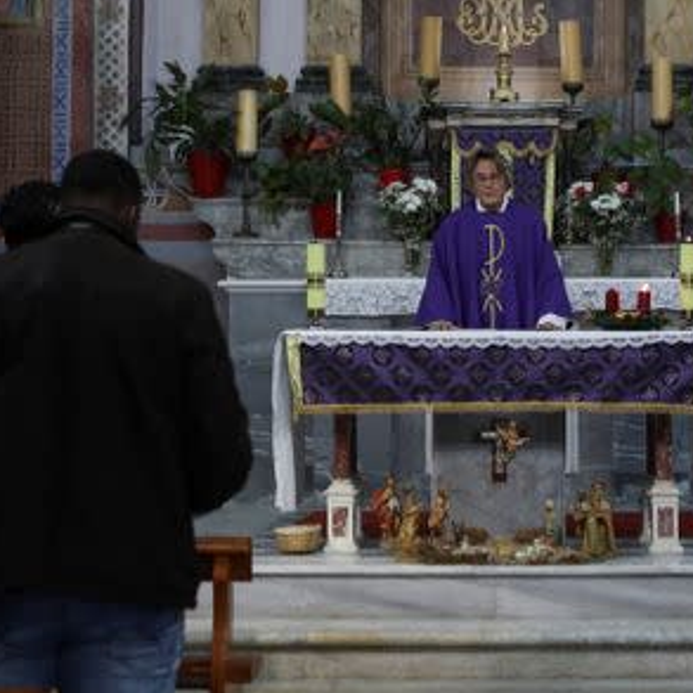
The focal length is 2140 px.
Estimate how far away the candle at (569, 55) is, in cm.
1213.3
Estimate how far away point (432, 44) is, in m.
12.188
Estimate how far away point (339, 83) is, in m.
13.102
